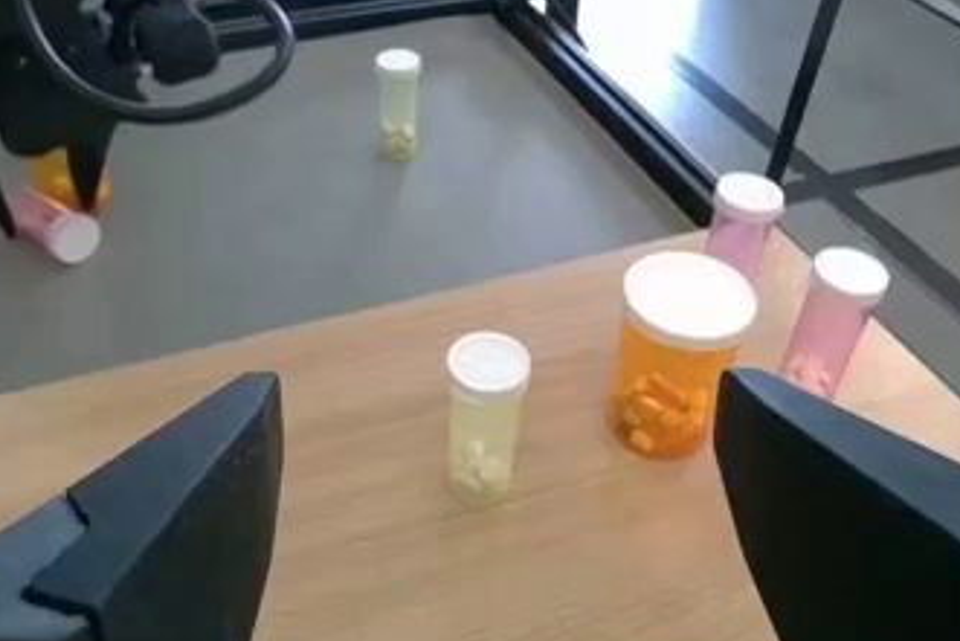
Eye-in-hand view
<question>If a spotlight sweeping sideways lit the small pink-bodied medicine bottle seen at (848, 285) first and then the white cap seen at (691, 305), which way was it moving, right or left?
(A) left
(B) right</question>
<answer>A</answer>
<question>If a robot told to pick up whichever of the small pink-bodied medicine bottle seen at (848, 285) or the white cap seen at (691, 305) is on the left grabbed the wrong one, which did it grab?
(A) the small pink-bodied medicine bottle
(B) the white cap</question>
<answer>A</answer>
